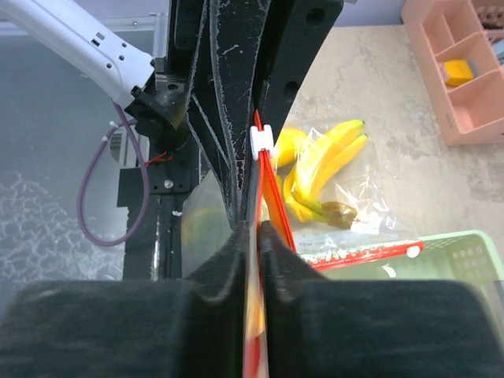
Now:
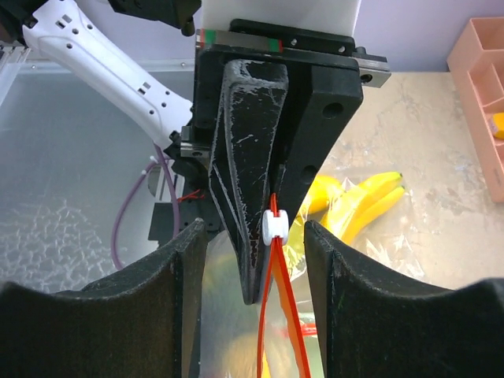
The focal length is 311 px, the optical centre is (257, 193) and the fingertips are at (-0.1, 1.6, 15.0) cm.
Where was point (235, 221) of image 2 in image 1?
[217, 150]
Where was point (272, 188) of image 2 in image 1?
[256, 106]
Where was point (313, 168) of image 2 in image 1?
[294, 86]
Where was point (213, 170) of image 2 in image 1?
[191, 101]
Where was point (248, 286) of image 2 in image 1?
[235, 209]
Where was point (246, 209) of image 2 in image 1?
[231, 128]
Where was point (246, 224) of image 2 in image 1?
[232, 144]
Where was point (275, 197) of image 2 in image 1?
[258, 115]
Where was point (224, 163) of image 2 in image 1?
[203, 90]
